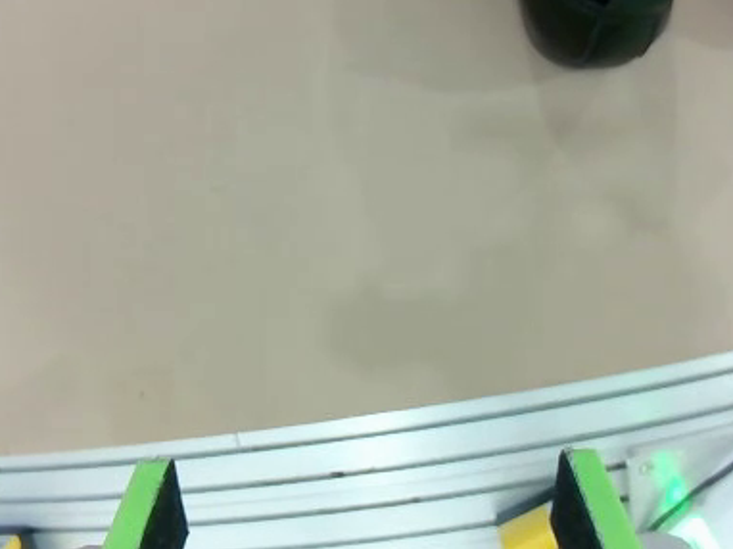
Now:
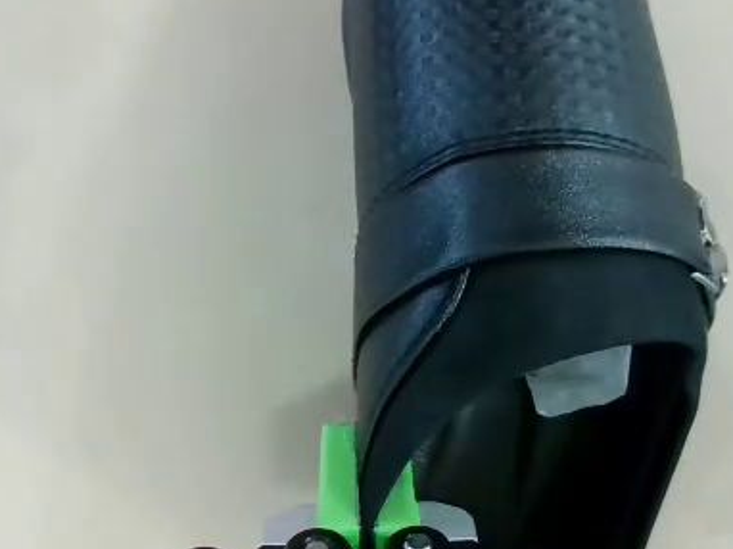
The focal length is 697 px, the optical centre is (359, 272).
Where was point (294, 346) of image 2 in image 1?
[79, 125]
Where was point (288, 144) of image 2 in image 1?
[43, 12]
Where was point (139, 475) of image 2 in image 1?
[19, 253]
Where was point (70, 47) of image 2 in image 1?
out of view
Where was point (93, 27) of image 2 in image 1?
out of view
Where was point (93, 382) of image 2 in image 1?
out of view
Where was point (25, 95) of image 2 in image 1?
out of view
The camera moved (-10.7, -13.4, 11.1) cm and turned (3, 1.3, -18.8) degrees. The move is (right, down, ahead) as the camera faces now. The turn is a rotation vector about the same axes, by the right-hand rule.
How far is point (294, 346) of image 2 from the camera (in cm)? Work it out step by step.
Same point in image 1: (79, 125)
Lens distortion: too large to triangulate
Depth by eye ≈ 24.4 cm
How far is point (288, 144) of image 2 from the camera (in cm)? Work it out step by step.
Same point in image 1: (43, 12)
Lens distortion: too large to triangulate
Depth by eye ≈ 23.8 cm
